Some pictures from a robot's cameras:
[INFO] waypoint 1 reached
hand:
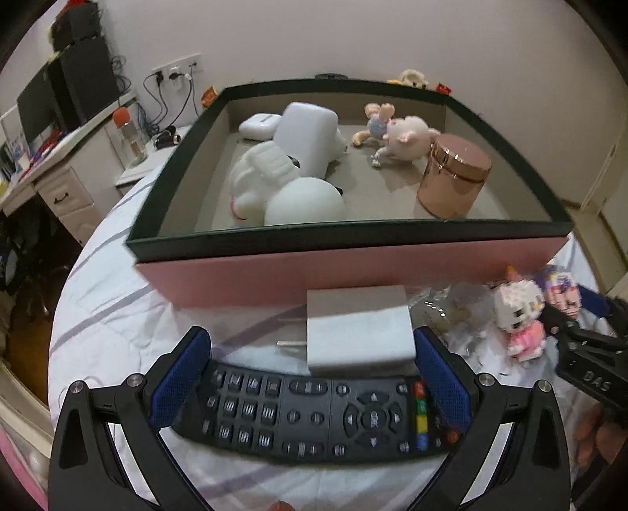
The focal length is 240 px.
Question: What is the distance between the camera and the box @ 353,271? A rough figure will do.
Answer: 10 cm

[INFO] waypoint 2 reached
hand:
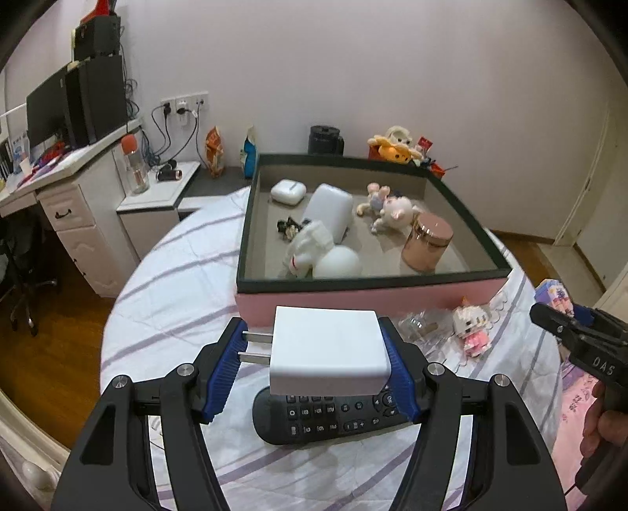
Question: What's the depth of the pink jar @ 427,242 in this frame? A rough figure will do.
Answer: 23 cm

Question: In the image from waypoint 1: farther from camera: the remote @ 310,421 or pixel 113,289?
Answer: pixel 113,289

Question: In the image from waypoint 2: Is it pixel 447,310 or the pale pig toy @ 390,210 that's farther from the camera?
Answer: the pale pig toy @ 390,210

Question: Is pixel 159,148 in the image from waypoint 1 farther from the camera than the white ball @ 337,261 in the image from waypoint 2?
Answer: yes

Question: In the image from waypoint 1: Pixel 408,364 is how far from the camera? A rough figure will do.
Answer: 10 cm

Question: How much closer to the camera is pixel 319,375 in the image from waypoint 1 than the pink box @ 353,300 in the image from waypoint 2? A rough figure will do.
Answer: 8 cm

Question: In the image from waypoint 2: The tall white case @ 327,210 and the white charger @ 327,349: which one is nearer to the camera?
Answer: the white charger

